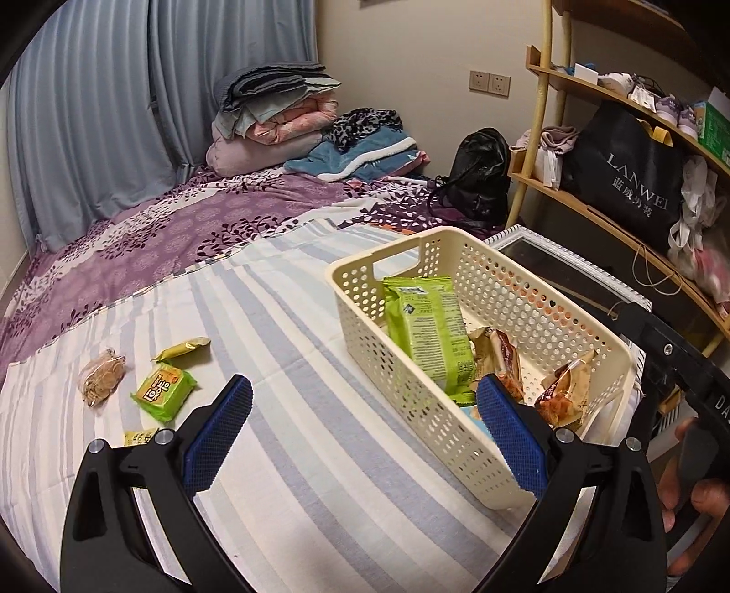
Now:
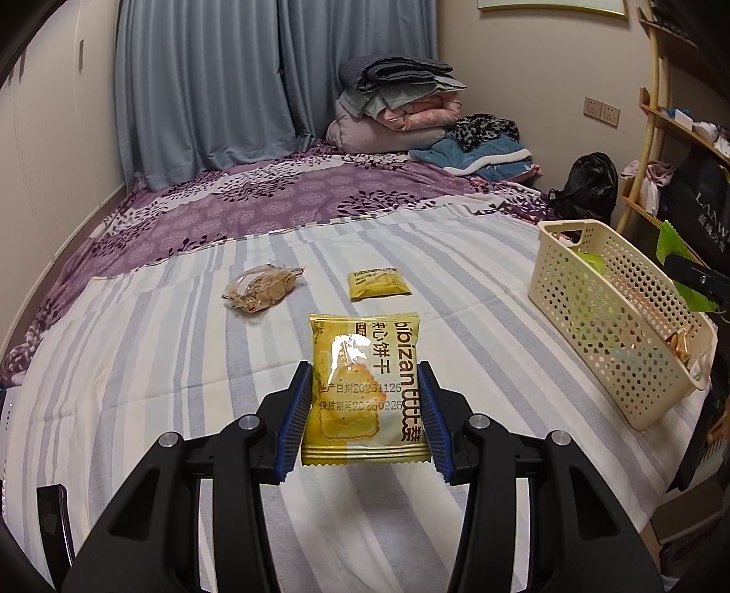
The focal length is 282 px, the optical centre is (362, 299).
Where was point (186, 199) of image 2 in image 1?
[76, 260]
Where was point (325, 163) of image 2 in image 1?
[200, 195]
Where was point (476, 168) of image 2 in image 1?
[352, 169]
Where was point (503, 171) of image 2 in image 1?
[383, 166]
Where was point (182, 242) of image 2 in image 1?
[70, 314]
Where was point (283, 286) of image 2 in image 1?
[112, 375]
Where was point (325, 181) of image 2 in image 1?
[194, 218]
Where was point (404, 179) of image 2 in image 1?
[273, 198]
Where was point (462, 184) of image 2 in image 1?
[334, 190]
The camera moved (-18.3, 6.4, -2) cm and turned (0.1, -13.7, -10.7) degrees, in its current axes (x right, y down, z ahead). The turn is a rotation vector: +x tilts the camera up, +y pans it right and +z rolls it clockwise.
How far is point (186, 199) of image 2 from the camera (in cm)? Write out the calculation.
In image 1: (76, 260)
Lens distortion: too large to triangulate
Depth by eye ≈ 92.0 cm
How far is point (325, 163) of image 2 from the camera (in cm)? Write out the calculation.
In image 1: (200, 195)
Lens distortion: too large to triangulate
Depth by eye ≈ 114.6 cm
